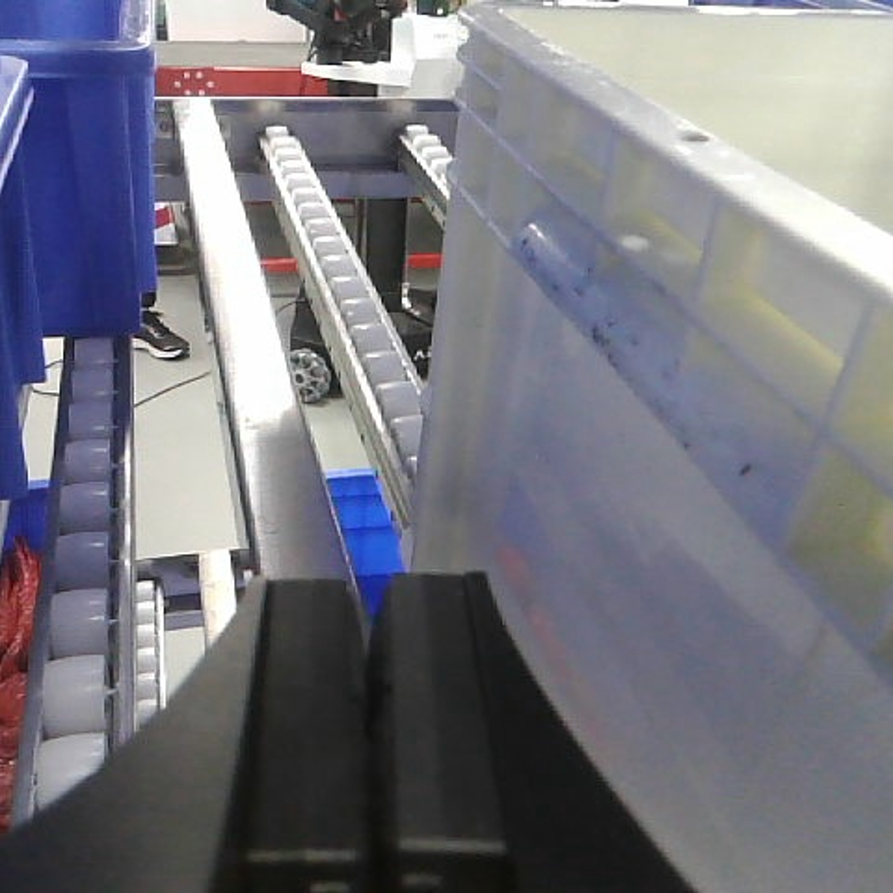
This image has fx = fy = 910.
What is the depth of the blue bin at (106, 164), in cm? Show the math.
Real size ≈ 6.9 cm
Edges: (26, 169), (150, 162)
Apparent size = sqrt((150 - 26)^2 + (169 - 162)^2) = 124 px
Distance = focal length * real size / apparent size = 910 * 6.9 / 124 = 50.6 cm
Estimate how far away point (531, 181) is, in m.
0.241
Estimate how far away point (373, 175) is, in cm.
94.0
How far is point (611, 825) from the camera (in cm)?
7.2
